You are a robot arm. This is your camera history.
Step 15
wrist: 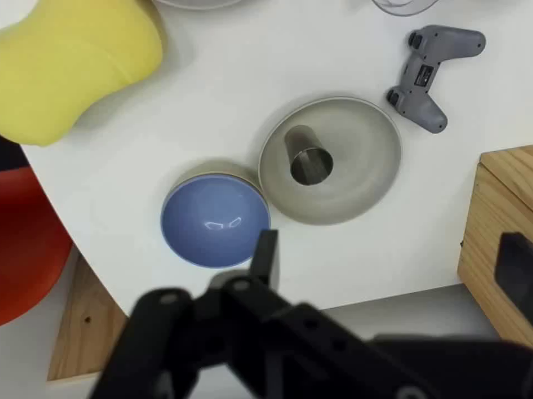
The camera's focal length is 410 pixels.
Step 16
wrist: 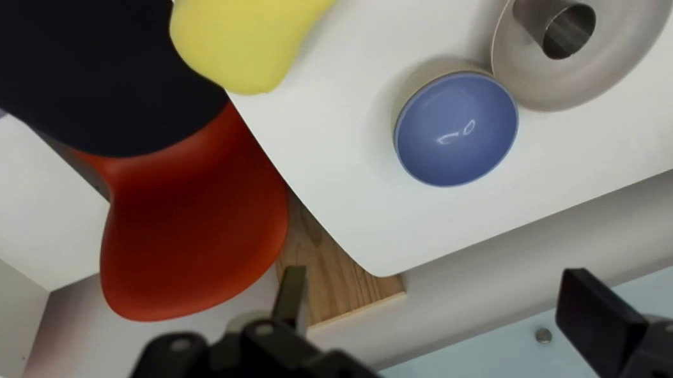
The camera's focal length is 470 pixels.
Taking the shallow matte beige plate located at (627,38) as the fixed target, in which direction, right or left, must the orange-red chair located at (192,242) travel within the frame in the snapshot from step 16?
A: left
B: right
B
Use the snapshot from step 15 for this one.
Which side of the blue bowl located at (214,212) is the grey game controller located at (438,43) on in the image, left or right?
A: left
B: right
B
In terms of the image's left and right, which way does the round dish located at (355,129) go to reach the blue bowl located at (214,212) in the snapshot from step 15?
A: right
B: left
B
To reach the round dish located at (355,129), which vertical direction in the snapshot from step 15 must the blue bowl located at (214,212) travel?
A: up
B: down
A
